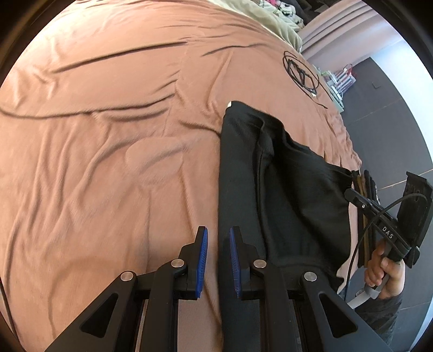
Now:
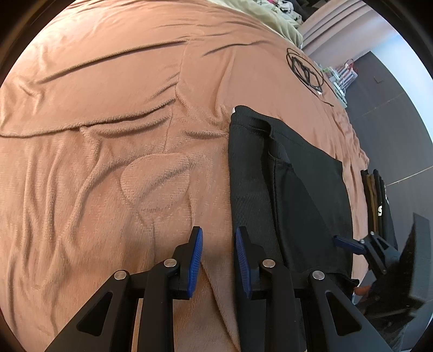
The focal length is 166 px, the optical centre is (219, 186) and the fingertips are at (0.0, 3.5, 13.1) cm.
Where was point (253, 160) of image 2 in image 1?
[243, 149]
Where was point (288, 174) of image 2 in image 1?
[272, 164]
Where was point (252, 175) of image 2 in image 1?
[241, 162]
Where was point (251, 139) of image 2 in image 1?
[243, 131]
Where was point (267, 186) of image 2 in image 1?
[253, 173]
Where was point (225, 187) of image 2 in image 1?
[213, 167]
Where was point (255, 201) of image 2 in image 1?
[241, 185]
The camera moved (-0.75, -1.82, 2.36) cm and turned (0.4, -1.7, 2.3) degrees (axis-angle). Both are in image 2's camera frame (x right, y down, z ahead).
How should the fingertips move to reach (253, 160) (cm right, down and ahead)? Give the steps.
Same point in image 1: (243, 149)
Lens distortion: too large to triangulate
Depth by eye: about 16.0 cm
Right of the camera: about 3.4 cm
Down from the camera: about -2.6 cm
From the fingertips = (right, down, depth) - fingertips = (3.4, -2.6, 16.0) - (0.0, 3.5, 13.1) = (3.4, -6.1, 2.9) cm
Would the fingertips close on that exact spot? no
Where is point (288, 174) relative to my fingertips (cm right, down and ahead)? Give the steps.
Same point in image 1: (272, 164)
Lens distortion: too large to triangulate
Depth by eye: about 17.2 cm
Right of the camera: about 7.6 cm
Down from the camera: about -1.4 cm
From the fingertips = (right, down, depth) - fingertips = (7.6, -1.4, 17.2) - (0.0, 3.5, 13.1) = (7.6, -4.9, 4.1) cm
Would the fingertips close on that exact spot? no
